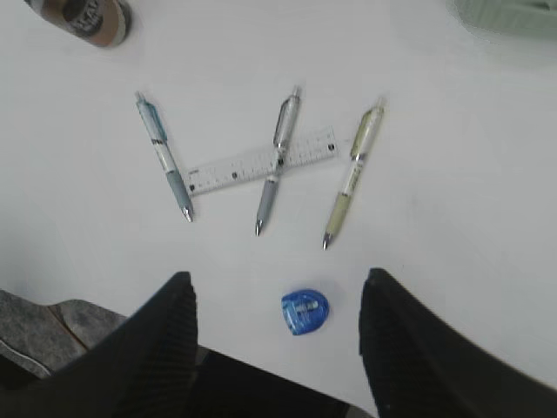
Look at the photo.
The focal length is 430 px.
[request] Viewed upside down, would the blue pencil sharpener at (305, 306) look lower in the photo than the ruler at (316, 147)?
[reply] no
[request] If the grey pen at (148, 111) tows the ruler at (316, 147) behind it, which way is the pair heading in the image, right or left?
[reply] left
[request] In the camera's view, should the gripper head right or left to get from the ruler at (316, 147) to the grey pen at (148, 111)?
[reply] left
